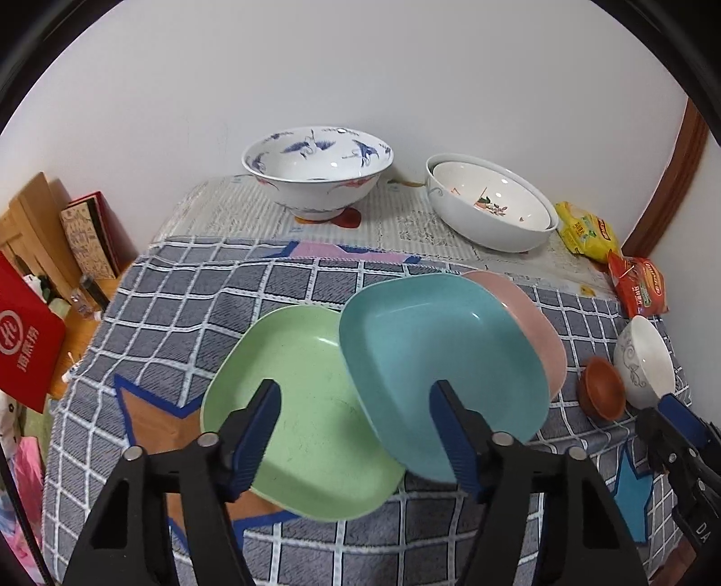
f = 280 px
**How far does the camera sit from pixel (376,224)?
(A) 7.4 inches (B) 23.0 inches (C) 13.1 inches (D) 40.4 inches**
(C) 13.1 inches

**Length of the straight line joining pixel (186,215) and pixel (376,224)?
(A) 10.4 inches (B) 19.6 inches (C) 36.8 inches**
(A) 10.4 inches

**So how far away from us is pixel (276,206) in this picture?
(A) 27.1 inches (B) 13.5 inches (C) 9.5 inches (D) 19.1 inches**
(B) 13.5 inches

